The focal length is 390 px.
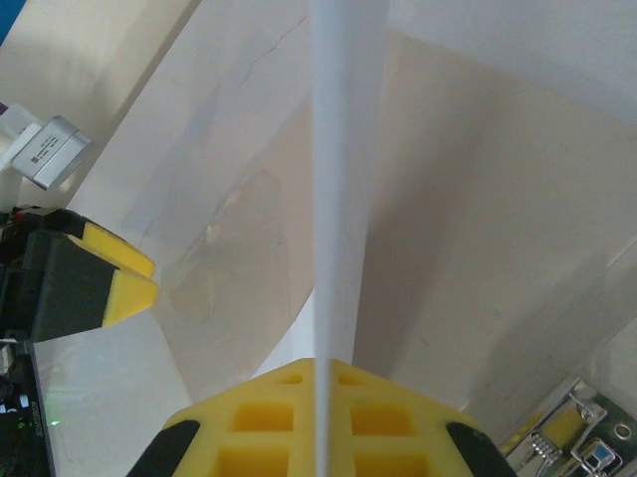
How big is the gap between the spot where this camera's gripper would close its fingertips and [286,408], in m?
0.024

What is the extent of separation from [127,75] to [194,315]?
411 mm

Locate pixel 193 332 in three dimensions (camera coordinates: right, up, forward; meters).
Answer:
(-0.100, -0.076, 0.317)

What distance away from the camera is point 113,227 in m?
0.444

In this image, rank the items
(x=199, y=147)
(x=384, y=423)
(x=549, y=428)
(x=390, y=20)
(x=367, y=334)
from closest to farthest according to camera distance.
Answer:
(x=384, y=423)
(x=549, y=428)
(x=367, y=334)
(x=390, y=20)
(x=199, y=147)

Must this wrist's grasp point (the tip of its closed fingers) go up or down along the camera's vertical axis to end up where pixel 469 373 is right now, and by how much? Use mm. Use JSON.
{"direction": "down", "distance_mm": 34}

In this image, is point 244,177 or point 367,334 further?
point 244,177

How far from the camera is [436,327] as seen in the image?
0.686 feet

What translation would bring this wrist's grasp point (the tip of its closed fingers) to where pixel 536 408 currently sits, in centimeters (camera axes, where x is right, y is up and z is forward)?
(9.7, -4.3, 7.9)

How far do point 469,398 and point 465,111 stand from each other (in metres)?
0.163

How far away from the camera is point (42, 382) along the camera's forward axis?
1.435ft

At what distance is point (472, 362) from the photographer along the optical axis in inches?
7.67

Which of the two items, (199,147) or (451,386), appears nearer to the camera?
(451,386)

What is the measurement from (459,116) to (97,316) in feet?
0.809

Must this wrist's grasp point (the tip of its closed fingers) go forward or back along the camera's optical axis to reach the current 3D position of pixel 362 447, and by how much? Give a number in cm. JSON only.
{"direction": "back", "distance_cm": 3.6}

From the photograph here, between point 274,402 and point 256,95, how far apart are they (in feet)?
1.102

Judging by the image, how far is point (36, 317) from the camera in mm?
212

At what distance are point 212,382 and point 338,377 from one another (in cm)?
23.8

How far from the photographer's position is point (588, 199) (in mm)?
186

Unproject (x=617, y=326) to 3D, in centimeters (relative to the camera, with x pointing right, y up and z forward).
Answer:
(13.0, -3.8, 16.7)

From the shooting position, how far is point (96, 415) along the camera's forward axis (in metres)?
0.362

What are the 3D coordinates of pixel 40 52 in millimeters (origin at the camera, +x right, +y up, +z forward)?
(-345, 233, 483)

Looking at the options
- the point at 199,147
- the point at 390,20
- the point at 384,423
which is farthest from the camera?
the point at 199,147

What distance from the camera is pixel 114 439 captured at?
336 millimetres

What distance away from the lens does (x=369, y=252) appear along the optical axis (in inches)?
9.65

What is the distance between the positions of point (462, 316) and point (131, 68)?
1.836ft

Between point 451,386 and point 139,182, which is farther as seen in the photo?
point 139,182
